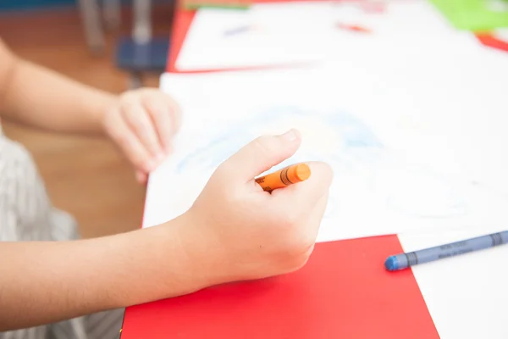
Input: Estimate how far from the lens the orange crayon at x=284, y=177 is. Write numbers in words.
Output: thirty-two centimetres
